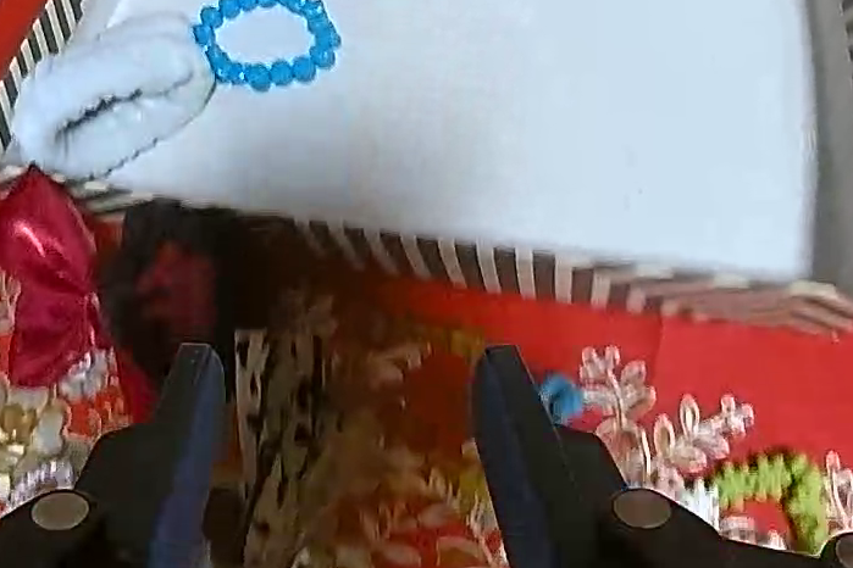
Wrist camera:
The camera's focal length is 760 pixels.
Q1. How long is the white fluffy scrunchie at pixel 121,89, measured along its longest visible side? In mm, please.
A1. I'd guess 79 millimeters.

Q2. Would a ruler show the white fluffy scrunchie at pixel 121,89 as wider than 100 millimeters? Yes or no?
A2. no

